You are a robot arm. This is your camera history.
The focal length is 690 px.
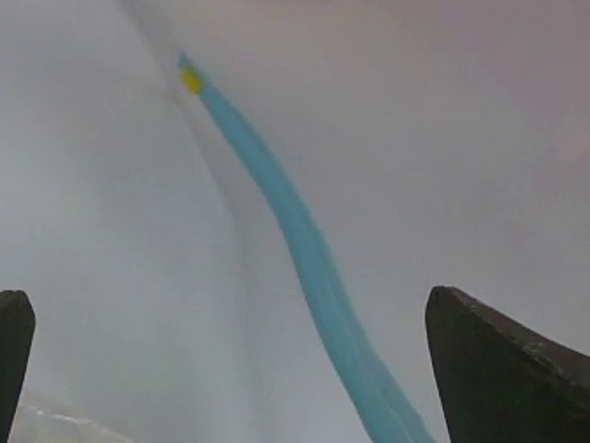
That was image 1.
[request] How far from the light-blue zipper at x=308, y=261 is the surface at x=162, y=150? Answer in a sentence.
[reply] Going straight from the surface at x=162, y=150 to the light-blue zipper at x=308, y=261 covers 9.3 cm.
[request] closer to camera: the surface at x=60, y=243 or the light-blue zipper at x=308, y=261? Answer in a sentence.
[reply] Of the two, the surface at x=60, y=243 and the light-blue zipper at x=308, y=261, the one nearest the camera is the surface at x=60, y=243.
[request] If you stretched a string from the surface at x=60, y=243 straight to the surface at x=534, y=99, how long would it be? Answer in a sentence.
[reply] Between the surface at x=60, y=243 and the surface at x=534, y=99, the distance is 32.0 cm.
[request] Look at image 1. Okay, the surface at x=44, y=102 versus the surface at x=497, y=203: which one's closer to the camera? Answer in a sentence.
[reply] Of the surface at x=497, y=203 and the surface at x=44, y=102, the one nearer the lens is the surface at x=44, y=102.
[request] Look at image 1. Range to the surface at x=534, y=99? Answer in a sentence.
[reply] The surface at x=534, y=99 appears at a camera distance of 46.5 cm.
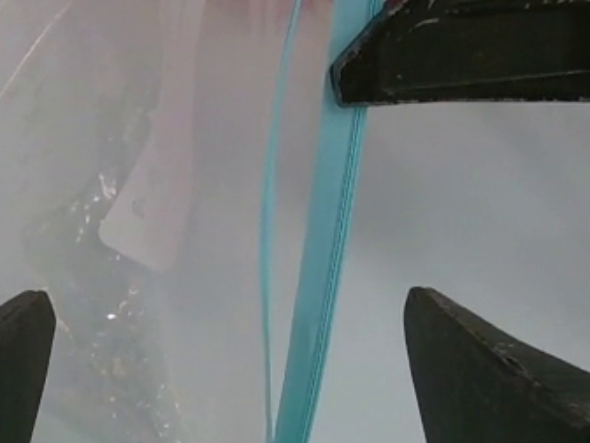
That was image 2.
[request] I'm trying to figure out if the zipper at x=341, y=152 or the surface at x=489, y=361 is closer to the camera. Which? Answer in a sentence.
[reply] Comparing the zipper at x=341, y=152 and the surface at x=489, y=361, the smaller distance from the camera belongs to the surface at x=489, y=361.
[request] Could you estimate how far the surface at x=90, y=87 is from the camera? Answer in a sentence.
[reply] In camera coordinates, the surface at x=90, y=87 has a depth of 35.3 cm.
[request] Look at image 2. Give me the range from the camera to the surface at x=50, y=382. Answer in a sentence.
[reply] The surface at x=50, y=382 appears at a camera distance of 29.4 cm.
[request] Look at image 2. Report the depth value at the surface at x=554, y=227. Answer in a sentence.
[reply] The range from the camera to the surface at x=554, y=227 is 39.3 cm.
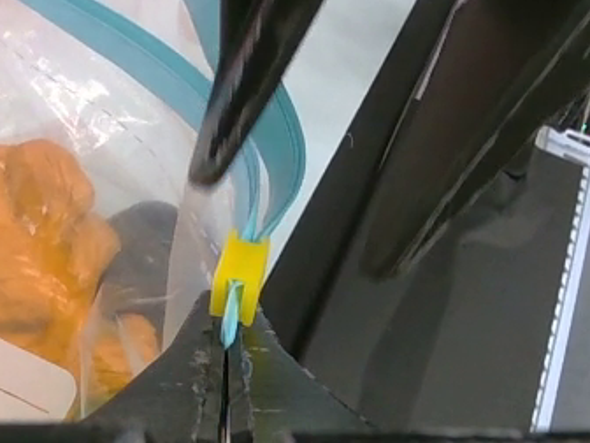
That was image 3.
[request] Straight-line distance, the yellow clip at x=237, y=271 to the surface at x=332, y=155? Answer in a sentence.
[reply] Taking depth into account, the yellow clip at x=237, y=271 and the surface at x=332, y=155 are 29.1 cm apart.
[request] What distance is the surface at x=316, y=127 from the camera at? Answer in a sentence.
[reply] The surface at x=316, y=127 has a depth from the camera of 42.5 cm.
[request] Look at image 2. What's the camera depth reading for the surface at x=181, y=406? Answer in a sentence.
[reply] Measured from the camera, the surface at x=181, y=406 is 30.5 cm away.
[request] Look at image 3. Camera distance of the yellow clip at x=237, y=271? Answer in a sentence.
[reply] Relative to the camera, the yellow clip at x=237, y=271 sits at a depth of 13.2 cm.
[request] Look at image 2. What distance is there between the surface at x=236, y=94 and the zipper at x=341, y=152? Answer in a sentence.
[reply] A straight line from the surface at x=236, y=94 to the zipper at x=341, y=152 would be 21.6 cm long.
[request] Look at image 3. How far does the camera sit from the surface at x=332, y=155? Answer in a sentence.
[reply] The camera is separated from the surface at x=332, y=155 by 41.7 cm.
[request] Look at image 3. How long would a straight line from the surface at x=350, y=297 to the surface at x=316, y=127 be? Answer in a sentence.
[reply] Measured in 3D, the distance from the surface at x=350, y=297 to the surface at x=316, y=127 is 11.8 cm.
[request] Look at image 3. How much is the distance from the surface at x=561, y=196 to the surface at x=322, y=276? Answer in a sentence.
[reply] The distance of the surface at x=561, y=196 from the surface at x=322, y=276 is about 17.1 cm.
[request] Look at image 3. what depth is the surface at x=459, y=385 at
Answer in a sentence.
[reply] Measured from the camera, the surface at x=459, y=385 is 34.9 cm away.
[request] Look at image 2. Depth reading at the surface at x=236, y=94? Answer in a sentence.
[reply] Looking through the camera, the surface at x=236, y=94 is about 37.4 cm away.
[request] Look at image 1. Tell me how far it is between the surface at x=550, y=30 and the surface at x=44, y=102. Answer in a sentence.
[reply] As the crow flies, the surface at x=550, y=30 to the surface at x=44, y=102 is 35.4 cm.
